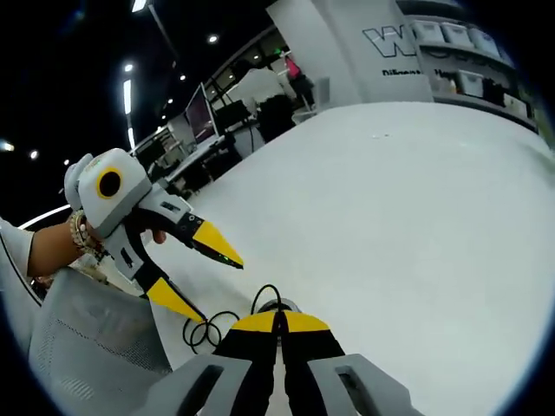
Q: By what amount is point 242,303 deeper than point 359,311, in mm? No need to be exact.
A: 53 millimetres more distance.
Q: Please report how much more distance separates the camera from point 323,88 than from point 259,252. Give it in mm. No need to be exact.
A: Point 323,88 is farther by 1388 millimetres.
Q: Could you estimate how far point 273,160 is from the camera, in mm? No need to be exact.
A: It's roughly 495 millimetres from the lens.
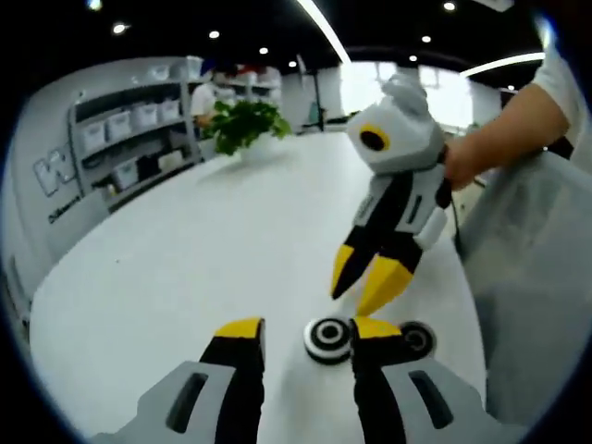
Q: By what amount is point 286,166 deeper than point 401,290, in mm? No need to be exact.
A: 554 millimetres more distance.
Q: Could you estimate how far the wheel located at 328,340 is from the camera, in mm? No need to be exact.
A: It's roughly 129 millimetres from the lens.
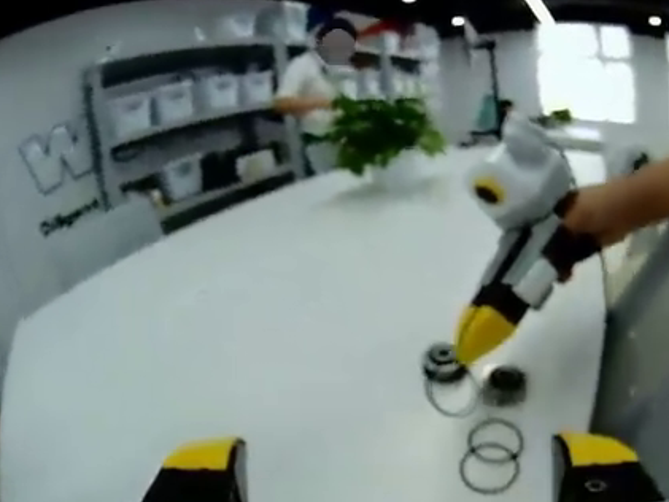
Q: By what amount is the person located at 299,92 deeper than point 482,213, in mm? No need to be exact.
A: 945 millimetres more distance.
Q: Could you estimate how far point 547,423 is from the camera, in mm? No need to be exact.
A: It's roughly 204 millimetres from the lens.
